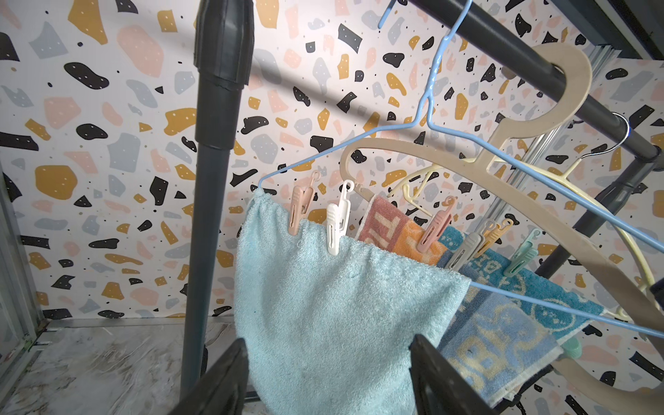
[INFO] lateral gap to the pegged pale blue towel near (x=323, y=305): left 0.006 m
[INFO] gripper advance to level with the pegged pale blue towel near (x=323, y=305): 0.133 m
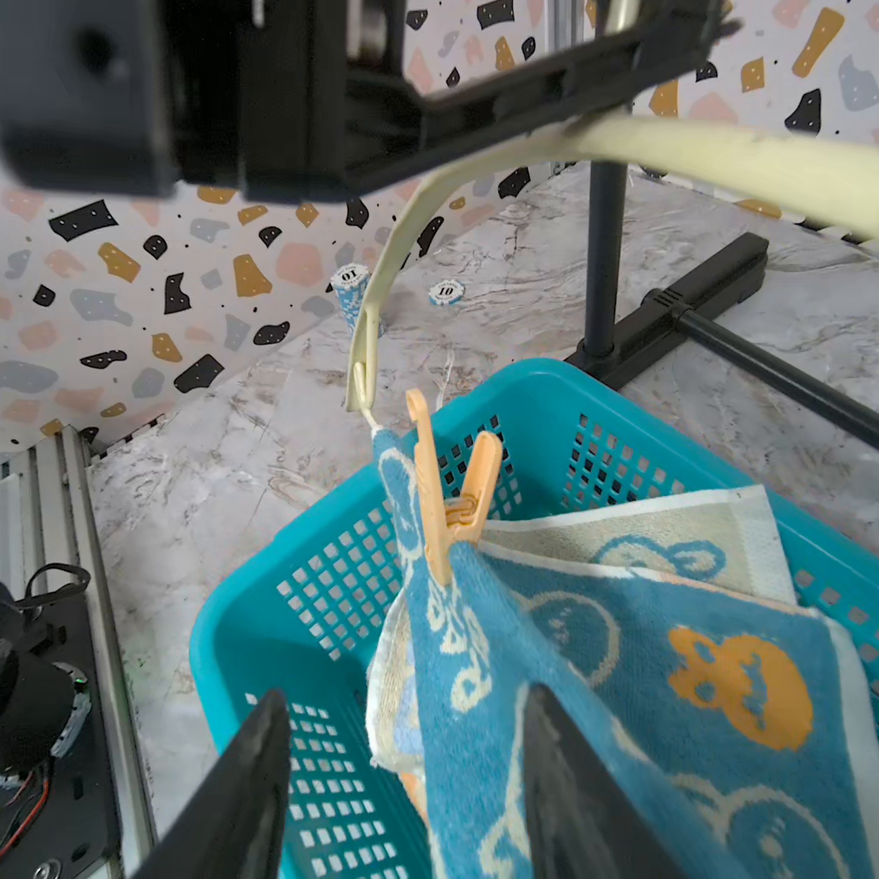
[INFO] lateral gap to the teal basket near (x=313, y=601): left 0.057 m
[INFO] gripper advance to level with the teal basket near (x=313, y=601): 0.161 m
